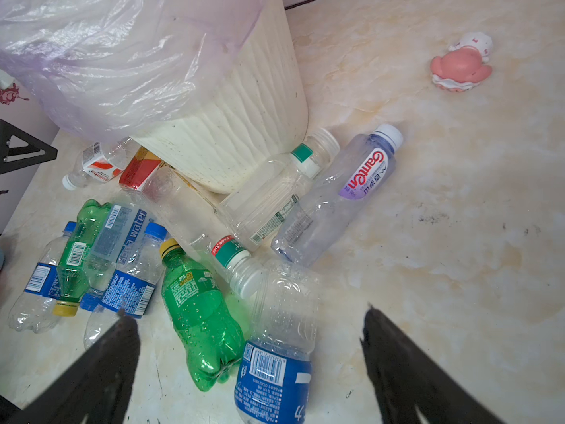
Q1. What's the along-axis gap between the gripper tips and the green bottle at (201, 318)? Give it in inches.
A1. Approx. 5.0 inches.

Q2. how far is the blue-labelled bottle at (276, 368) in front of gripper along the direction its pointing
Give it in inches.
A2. That'd be 2.9 inches.

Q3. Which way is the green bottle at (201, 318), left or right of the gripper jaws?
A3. Looks like left.

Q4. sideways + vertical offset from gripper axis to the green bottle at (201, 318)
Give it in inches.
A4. It's 2.1 inches to the left and 6.4 inches down in the gripper's frame.

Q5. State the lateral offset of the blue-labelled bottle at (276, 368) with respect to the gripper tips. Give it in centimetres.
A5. 2.0 centimetres to the right, roughly.

